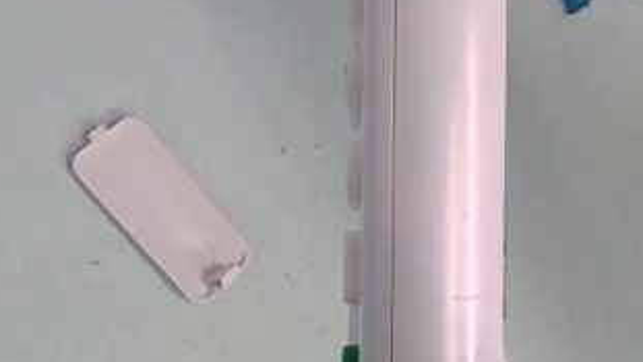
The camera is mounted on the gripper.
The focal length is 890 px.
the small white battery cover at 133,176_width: 0.027 m.
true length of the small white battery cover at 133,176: 0.062 m.
